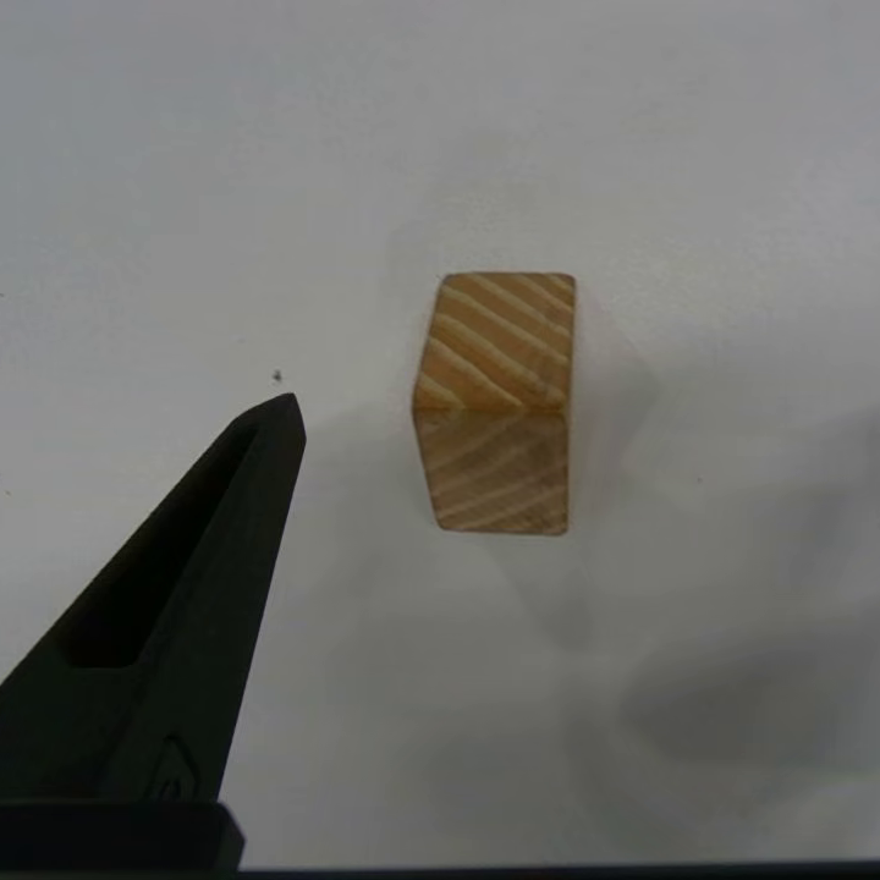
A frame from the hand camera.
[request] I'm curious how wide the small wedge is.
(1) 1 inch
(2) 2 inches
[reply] (1) 1 inch
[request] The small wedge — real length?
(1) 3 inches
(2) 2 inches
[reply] (2) 2 inches
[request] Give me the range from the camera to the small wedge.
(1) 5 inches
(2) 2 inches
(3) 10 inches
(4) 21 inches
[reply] (1) 5 inches
